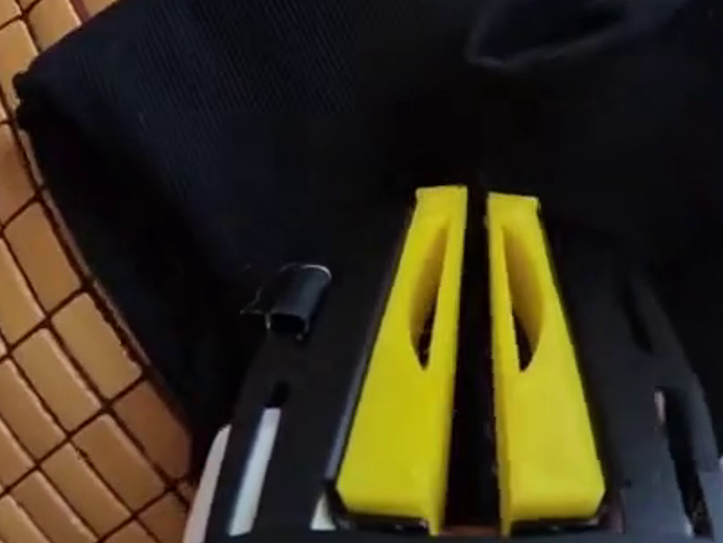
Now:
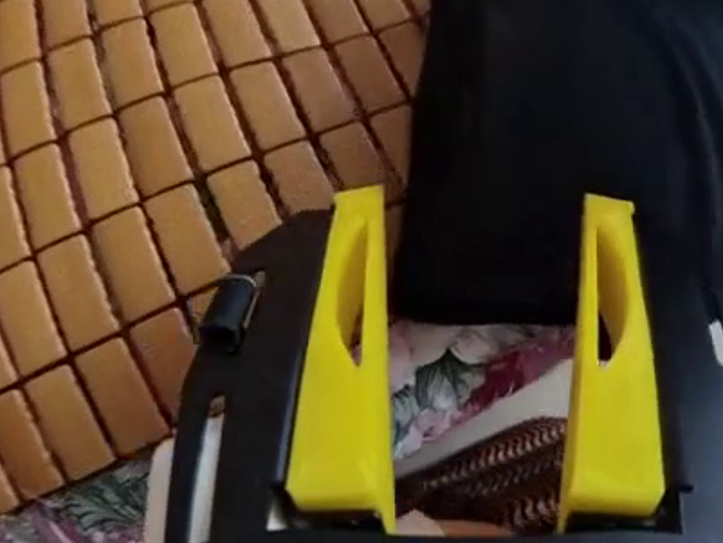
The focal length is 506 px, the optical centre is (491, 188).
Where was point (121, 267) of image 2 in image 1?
out of view
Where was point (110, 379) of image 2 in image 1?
out of view
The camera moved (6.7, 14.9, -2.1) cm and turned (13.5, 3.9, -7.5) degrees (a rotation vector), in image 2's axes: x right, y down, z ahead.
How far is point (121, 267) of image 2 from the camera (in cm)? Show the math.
In image 1: out of view, so can't triangulate
Depth by eye ~ 14.4 cm
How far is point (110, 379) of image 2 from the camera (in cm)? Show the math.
In image 1: out of view, so can't triangulate
Depth by eye ~ 13.2 cm
